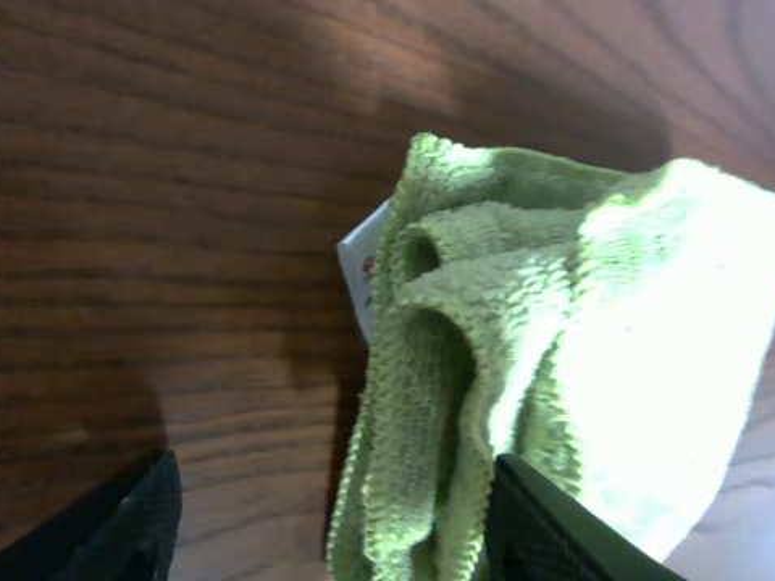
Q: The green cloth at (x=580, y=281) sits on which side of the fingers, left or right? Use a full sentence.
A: The green cloth at (x=580, y=281) lies to the gripper's right.
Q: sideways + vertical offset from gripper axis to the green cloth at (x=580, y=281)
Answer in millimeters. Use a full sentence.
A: The sideways and vertical offset from the gripper's axis to the green cloth at (x=580, y=281) is 45mm right and 33mm up.
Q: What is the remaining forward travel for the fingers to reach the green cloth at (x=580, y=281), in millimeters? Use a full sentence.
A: The remaining forward travel before the fingers are even with the green cloth at (x=580, y=281) is 13mm.
